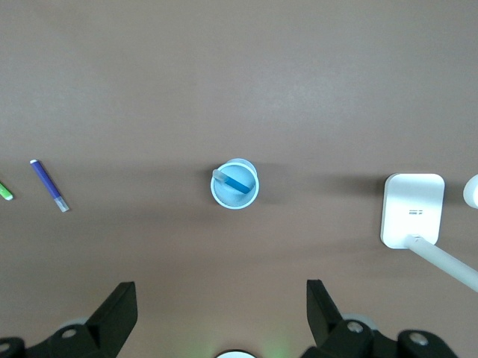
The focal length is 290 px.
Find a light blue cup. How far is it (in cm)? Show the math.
Pixel: (222, 197)
Opposite edges: (234, 159), (234, 209)
Size in the image = 209 - 159 = 50 px
Real size ≈ 9.7 cm
Distance from the camera = focal length × real size / size in the image = 290 × 9.7 / 50 = 56.3 cm
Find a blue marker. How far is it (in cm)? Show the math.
Pixel: (35, 164)
Opposite edges: (33, 160), (65, 210)
Size in the image = √((65 - 33)² + (210 - 160)²) = 59 px
Real size ≈ 13.1 cm
Distance from the camera = focal length × real size / size in the image = 290 × 13.1 / 59 = 64.4 cm
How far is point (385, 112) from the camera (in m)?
0.595
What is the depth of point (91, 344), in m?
0.095
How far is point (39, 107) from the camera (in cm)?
62.3
